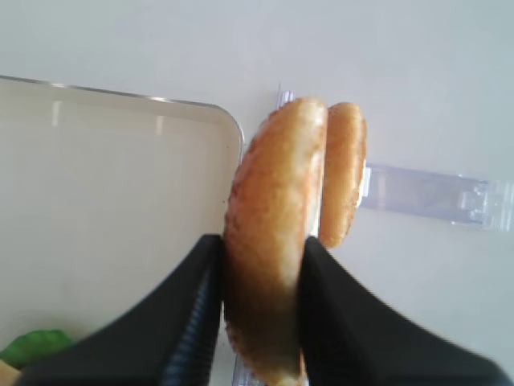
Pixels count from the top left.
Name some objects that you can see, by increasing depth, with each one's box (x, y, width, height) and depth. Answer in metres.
clear plastic holder: [232, 90, 282, 296]; 0.290 m
green vegetable: [0, 330, 73, 39]; 0.301 m
beige tray: [0, 79, 243, 269]; 0.316 m

